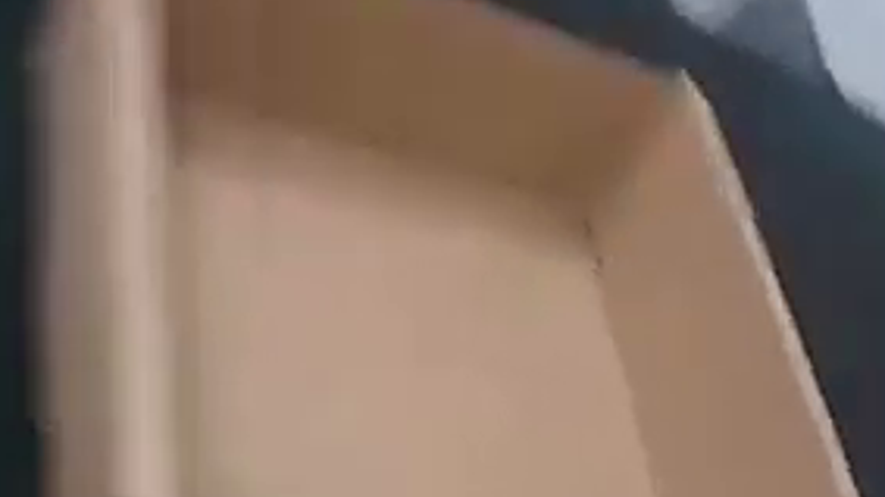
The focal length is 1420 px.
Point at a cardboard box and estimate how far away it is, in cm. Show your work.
Pixel: (417, 332)
Edge pixels: (43, 281), (762, 255)
Apparent size = √((762 − 43)² + (281 − 255)²) = 719 px
Physical size ≈ 16.0 cm
Distance = focal length × physical size / apparent size = 1420 × 16.0 / 719 = 31.6 cm
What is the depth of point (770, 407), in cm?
32.6
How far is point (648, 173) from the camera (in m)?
0.379
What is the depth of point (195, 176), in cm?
33.1
